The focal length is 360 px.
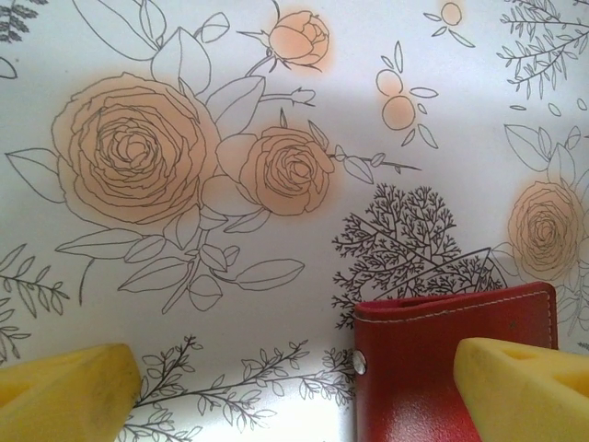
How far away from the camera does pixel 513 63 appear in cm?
13.3

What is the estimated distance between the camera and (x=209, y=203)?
99 millimetres

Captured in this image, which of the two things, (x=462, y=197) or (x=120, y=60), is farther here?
(x=462, y=197)

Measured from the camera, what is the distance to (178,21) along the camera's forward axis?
0.096 meters

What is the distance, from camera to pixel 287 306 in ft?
0.349

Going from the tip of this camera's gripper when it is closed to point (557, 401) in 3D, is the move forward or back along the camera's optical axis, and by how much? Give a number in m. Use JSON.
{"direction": "back", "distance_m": 0.031}

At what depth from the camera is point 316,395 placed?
10.9 cm

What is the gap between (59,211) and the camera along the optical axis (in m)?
0.088

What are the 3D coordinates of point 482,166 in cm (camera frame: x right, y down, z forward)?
(6.7, -2.0, 12.9)

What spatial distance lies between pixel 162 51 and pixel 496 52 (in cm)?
11.6

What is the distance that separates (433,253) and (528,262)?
4.4 cm

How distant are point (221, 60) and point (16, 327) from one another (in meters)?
0.086

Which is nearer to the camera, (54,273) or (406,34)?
(54,273)

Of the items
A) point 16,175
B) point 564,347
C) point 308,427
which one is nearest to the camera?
point 16,175

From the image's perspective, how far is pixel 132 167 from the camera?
3.67 inches

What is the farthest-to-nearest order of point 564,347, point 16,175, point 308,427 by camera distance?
point 564,347 > point 308,427 > point 16,175

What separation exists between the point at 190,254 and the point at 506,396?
0.082 m

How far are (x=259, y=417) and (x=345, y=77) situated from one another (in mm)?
106

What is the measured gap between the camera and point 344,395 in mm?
112

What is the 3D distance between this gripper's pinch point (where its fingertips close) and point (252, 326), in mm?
18

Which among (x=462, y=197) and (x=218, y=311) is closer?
(x=218, y=311)

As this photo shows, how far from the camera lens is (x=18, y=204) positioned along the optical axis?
0.280 ft

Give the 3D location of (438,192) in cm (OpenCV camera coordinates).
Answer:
(4.8, -1.0, 12.3)

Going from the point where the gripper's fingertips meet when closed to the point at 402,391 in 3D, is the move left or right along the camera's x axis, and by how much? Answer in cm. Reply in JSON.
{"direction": "right", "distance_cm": 2.8}

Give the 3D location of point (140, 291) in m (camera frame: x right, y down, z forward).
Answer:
(-0.041, 0.018, 0.094)

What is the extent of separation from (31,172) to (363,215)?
0.296 ft

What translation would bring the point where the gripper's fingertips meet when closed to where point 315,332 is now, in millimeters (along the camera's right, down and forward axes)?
(4, 0, 15)
